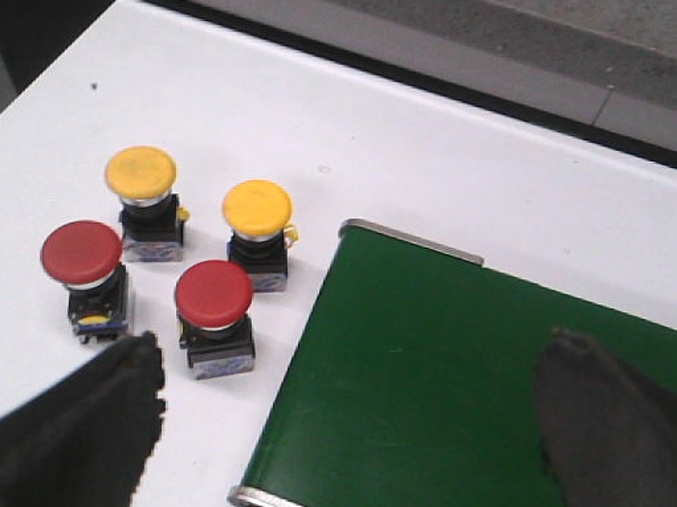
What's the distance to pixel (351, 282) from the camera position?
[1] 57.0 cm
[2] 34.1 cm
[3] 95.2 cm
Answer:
2
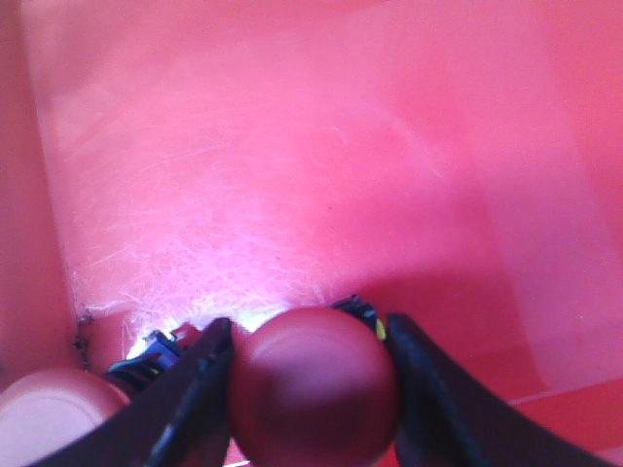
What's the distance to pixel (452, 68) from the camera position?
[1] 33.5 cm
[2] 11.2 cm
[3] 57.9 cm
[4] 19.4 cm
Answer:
4
